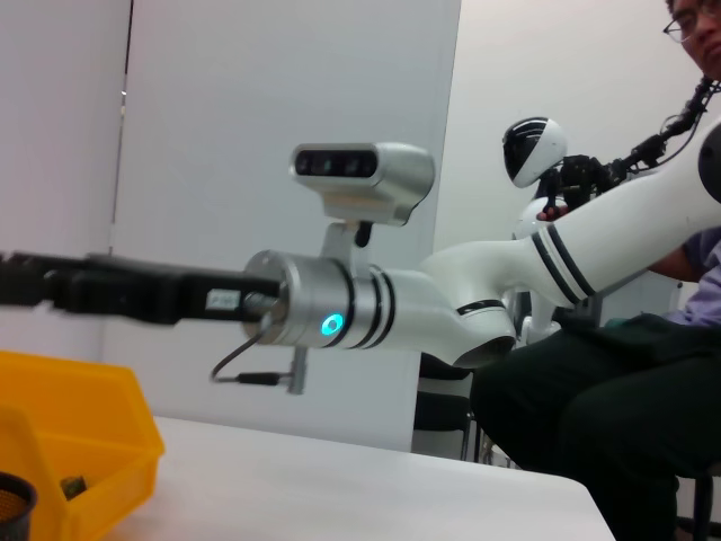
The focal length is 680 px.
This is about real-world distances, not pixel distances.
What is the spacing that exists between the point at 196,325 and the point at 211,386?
7.8 cm

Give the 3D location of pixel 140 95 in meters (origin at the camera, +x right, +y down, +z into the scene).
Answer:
(-0.264, -0.222, 0.860)

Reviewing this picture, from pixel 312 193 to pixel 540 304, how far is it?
3.945 feet

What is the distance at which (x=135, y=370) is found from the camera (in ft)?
2.838

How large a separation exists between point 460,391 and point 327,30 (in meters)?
2.168

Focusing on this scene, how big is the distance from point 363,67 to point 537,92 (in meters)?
2.087

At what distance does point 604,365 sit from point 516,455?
0.222 metres

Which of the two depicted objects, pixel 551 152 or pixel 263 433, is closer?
pixel 263 433

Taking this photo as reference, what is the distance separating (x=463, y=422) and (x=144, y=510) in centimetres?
210.2

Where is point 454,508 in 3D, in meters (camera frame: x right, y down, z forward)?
(0.096, 0.223, 0.652)

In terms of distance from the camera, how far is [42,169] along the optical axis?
71.5cm

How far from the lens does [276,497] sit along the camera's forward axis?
0.630 m

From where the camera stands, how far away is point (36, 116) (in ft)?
2.282

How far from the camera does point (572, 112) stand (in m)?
2.705

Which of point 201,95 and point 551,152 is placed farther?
point 551,152

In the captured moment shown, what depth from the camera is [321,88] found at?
0.828 m

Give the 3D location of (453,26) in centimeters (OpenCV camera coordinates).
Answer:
(11.7, -28.6, 80.1)

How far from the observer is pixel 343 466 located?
73.7 cm

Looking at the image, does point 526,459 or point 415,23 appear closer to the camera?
point 415,23

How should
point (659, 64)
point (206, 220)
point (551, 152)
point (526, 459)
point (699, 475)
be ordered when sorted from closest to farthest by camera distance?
point (206, 220) < point (699, 475) < point (526, 459) < point (551, 152) < point (659, 64)

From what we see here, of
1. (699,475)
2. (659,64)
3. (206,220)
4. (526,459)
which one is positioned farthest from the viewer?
(659,64)

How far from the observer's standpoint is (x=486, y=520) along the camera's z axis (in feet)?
2.071

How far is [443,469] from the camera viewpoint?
0.765 metres
